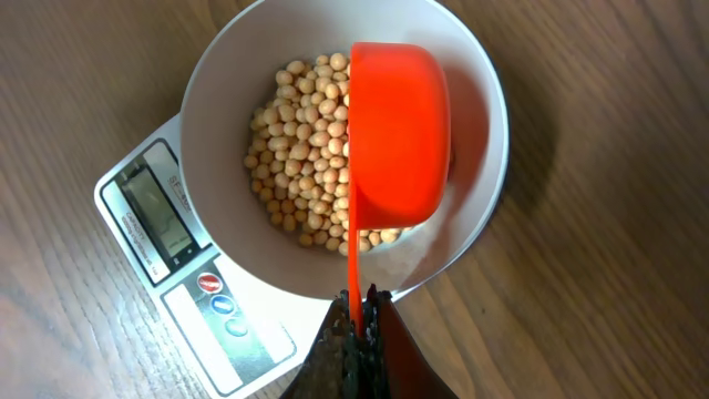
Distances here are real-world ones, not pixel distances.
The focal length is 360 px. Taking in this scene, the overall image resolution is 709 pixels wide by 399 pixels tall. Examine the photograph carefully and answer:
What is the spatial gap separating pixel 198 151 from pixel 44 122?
17.0 centimetres

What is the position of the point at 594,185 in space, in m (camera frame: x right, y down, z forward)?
(0.135, -0.007, 0.197)

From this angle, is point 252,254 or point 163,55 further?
point 163,55

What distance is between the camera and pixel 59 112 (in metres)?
0.230

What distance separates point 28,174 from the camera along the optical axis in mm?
231

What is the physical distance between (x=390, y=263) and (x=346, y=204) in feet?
0.106

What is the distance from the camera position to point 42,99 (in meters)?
0.231

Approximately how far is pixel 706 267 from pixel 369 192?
21.0 cm

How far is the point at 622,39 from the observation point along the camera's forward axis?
199 millimetres

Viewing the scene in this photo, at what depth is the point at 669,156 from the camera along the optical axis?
194mm

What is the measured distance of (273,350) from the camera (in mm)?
192

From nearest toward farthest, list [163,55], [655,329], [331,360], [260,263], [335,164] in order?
1. [331,360]
2. [260,263]
3. [335,164]
4. [655,329]
5. [163,55]

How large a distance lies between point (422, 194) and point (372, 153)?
0.018m

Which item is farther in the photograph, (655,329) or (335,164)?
(655,329)

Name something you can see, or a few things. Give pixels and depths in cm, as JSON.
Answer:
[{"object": "beans", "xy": [296, 150], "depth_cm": 15.8}, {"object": "bowl", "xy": [216, 144], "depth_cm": 14.7}, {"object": "scoop", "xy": [396, 131], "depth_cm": 9.9}]

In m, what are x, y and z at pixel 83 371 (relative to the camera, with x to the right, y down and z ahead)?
(-0.168, 0.109, 0.223)

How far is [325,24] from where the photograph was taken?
0.148 metres

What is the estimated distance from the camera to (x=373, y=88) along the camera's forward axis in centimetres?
10.0
